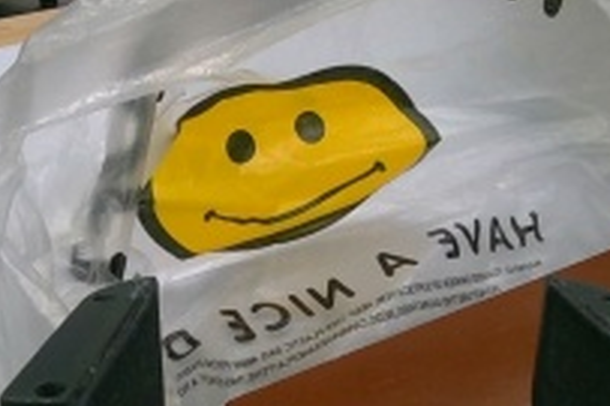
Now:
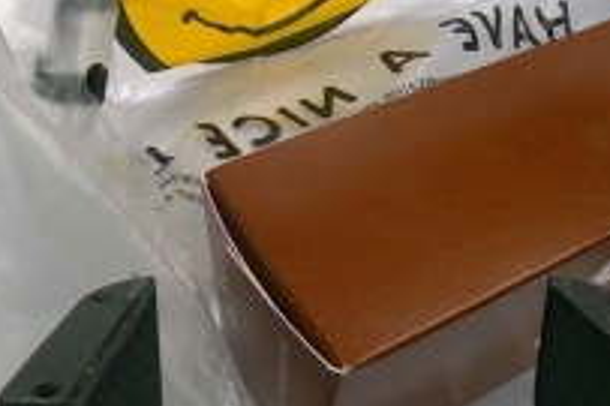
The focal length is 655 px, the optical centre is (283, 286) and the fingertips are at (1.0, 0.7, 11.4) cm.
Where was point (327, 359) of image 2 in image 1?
out of view
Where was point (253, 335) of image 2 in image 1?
out of view
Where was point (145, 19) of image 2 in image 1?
[172, 217]
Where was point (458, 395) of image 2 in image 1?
out of view
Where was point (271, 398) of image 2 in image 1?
out of view
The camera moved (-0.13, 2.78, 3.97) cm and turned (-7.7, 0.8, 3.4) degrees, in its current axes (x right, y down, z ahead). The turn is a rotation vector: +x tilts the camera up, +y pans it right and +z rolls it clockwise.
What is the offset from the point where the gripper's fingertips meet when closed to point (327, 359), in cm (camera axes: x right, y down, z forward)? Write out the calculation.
Same point in image 1: out of view, so can't triangulate
Depth by eye ≈ 10.0 cm
Right of the camera = (x - centre x) * depth / focal length = (327 - 283) * 10.0 / 655 = 0.7 cm
Down from the camera = (y - centre y) * depth / focal length = (359 - 286) * 10.0 / 655 = 1.1 cm
From the fingertips = (right, down, depth) - fingertips = (0.7, 1.1, 10.0) - (1.0, 0.7, 11.4) = (-0.3, 0.4, -1.4) cm
Would the fingertips close on that exact spot? yes
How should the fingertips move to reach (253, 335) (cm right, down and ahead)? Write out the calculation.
Same point in image 1: out of view, so can't triangulate
Depth by eye ≈ 12.4 cm
Right of the camera = (x - centre x) * depth / focal length = (253 - 283) * 12.4 / 655 = -0.6 cm
Down from the camera = (y - centre y) * depth / focal length = (335 - 286) * 12.4 / 655 = 0.9 cm
From the fingertips = (right, down, depth) - fingertips = (-0.6, 0.9, 12.4) - (1.0, 0.7, 11.4) = (-1.6, 0.2, 1.0) cm
Would the fingertips close on that exact spot? maybe
